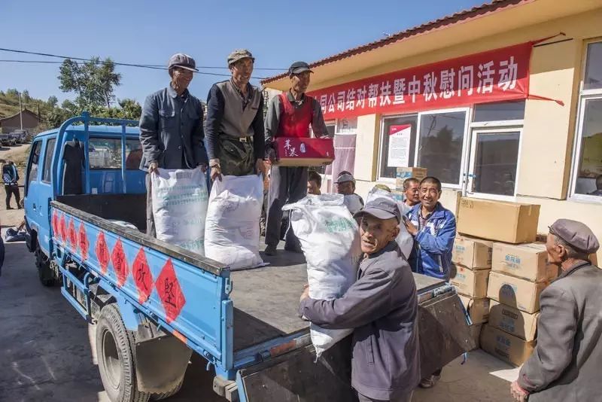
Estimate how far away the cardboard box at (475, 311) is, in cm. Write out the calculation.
Edge pixels: (460, 300), (489, 300)
True size ≈ 26.8 cm
Size in pixels = 489 - 460 = 29 px
Focal length ≈ 400 px
Distance = focal length · true size / size in pixels = 400 · 26.8 / 29 = 369.7 cm
